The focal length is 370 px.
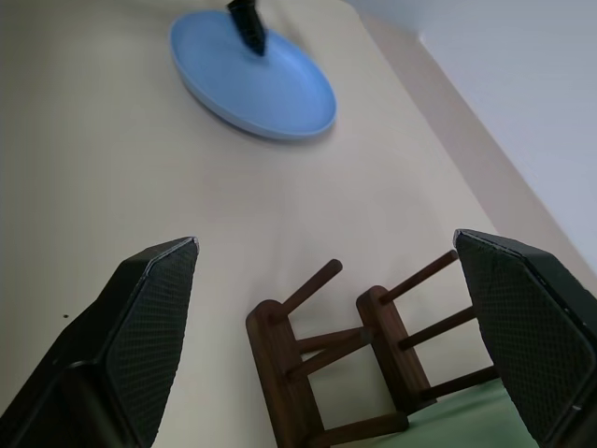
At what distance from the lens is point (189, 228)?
27.2 centimetres

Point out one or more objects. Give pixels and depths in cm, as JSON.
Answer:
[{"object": "blue plate", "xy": [253, 78], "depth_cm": 40.3}]

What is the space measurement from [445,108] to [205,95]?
0.497 metres

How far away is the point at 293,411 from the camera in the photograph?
8.62 inches

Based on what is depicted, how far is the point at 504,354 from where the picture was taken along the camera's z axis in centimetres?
8.2

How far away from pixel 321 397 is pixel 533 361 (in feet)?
0.667

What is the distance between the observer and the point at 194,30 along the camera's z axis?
0.381 meters

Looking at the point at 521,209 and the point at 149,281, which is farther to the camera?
the point at 521,209

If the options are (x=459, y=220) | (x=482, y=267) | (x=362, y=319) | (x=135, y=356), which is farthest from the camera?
(x=459, y=220)

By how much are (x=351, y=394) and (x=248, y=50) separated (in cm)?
37.6

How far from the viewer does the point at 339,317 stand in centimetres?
29.6

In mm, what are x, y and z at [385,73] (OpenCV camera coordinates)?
(146, -253, 618)

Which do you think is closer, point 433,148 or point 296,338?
point 296,338

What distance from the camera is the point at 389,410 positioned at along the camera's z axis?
271 millimetres

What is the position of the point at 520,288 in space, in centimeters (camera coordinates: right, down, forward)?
(4.5, 1.3, 7.4)

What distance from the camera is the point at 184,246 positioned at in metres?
0.089

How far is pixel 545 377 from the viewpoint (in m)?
0.068

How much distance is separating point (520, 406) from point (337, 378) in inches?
7.98
